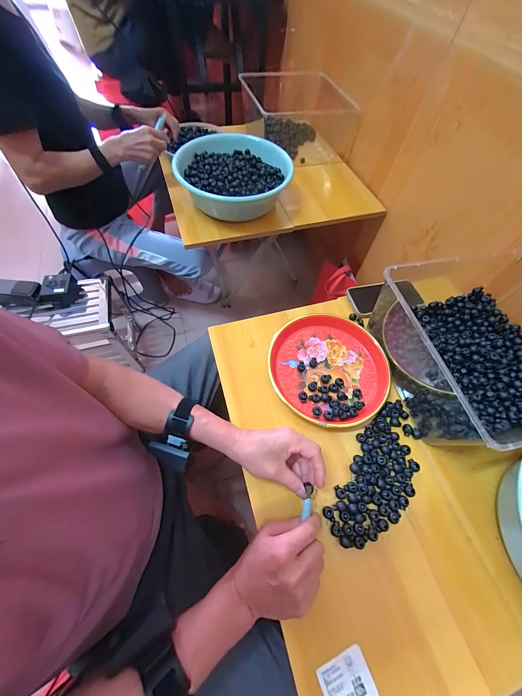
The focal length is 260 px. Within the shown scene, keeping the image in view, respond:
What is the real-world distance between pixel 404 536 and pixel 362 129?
0.929 meters

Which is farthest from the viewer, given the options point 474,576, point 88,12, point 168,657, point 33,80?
point 88,12

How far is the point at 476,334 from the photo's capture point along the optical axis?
0.497 meters

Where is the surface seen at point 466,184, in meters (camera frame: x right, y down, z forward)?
(0.406, -0.324, 0.508)

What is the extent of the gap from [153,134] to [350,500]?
81.1cm

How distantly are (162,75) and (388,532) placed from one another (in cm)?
155.3

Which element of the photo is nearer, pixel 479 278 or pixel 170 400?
pixel 170 400

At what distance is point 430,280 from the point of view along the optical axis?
1.910ft

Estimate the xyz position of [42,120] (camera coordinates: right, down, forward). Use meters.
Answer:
(-0.447, -0.464, 0.526)

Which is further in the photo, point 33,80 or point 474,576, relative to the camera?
point 33,80

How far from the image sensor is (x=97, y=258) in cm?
76.1

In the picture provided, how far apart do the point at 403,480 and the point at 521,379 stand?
25.8 cm

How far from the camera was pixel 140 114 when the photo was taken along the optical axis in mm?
620

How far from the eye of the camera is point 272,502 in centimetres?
38.5

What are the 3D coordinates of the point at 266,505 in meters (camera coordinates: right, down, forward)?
(0.008, 0.233, 0.380)

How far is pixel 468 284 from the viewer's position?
52.4cm

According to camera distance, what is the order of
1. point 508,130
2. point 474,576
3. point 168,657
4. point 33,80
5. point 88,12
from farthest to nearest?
1. point 88,12
2. point 33,80
3. point 508,130
4. point 474,576
5. point 168,657

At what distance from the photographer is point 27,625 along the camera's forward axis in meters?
0.202

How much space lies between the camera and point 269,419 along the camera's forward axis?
43.8 cm

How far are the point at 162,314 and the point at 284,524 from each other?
0.883m

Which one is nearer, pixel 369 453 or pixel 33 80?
pixel 369 453

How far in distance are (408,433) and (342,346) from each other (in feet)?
0.611

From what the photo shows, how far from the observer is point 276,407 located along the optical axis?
44.9 cm
